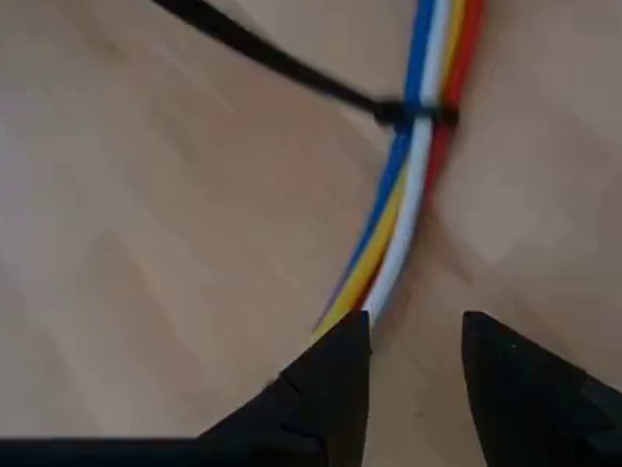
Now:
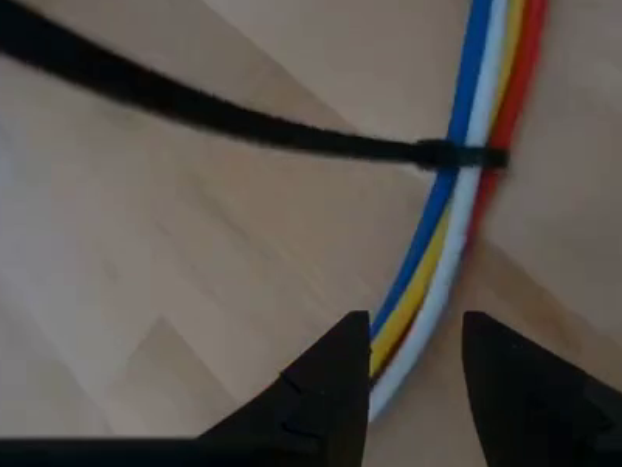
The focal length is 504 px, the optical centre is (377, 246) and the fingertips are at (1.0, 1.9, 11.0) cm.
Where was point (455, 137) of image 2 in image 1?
[410, 97]
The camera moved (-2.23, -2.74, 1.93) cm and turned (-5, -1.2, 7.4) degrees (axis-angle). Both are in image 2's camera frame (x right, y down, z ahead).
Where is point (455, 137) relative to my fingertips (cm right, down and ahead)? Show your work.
Same point in image 1: (410, 97)
Lens distortion: small
Corrected for the turn = (410, 97) rotated by (5, 1.2, -7.4) degrees = (399, 44)
Shift in y = 44 - 137 = -93 px
Pixels from centre = 44 - 246 = -202 px
Depth = (focal length * move down - pixels from centre * move ahead) / shift = (504 * (-2.74) - (-202) * 1.93) / (-93) = (-1380.96 - (-389.86)) / (-93) = -991.1 / (-93) = 10.7 cm
Right of the camera = (x - centre x) * depth / focal length = (455 - 377) * 10.7 / 504 = 1.7 cm
Down from the camera = (y - centre y) * depth / focal length = (137 - 246) * 10.7 / 504 = -2.3 cm
From the fingertips = (right, down, depth) - fingertips = (1.7, -2.3, 10.7) - (1.0, 1.9, 11.0) = (0.7, -4.2, -0.3) cm
Between the fingers? no
